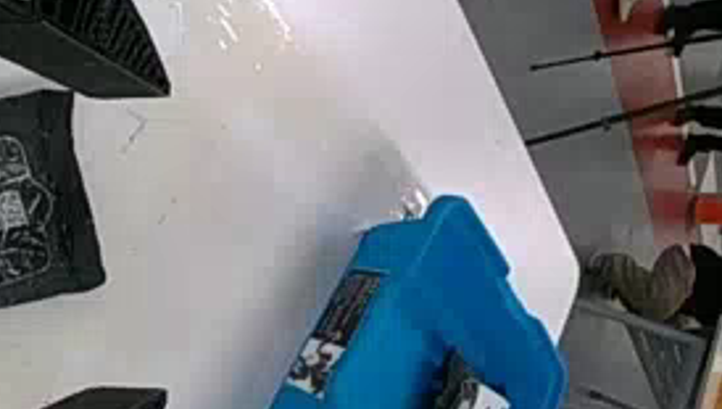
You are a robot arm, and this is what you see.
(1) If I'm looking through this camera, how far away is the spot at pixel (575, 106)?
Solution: about 8.3 feet
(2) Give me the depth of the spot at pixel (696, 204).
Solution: about 14.8 feet
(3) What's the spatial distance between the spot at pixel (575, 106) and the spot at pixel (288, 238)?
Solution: about 7.9 feet
